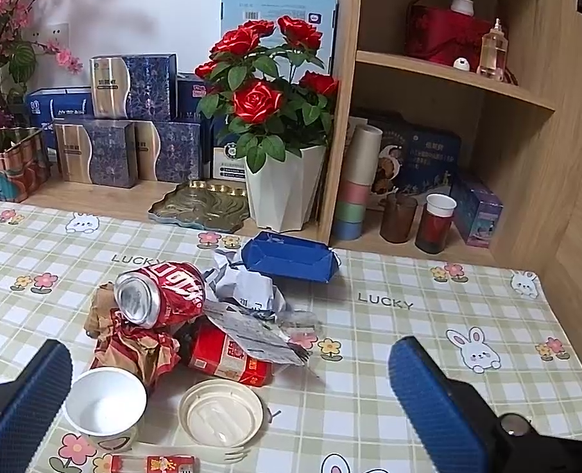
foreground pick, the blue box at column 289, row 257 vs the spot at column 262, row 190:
blue box at column 289, row 257
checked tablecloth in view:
Yes
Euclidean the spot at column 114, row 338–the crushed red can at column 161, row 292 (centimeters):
8.7
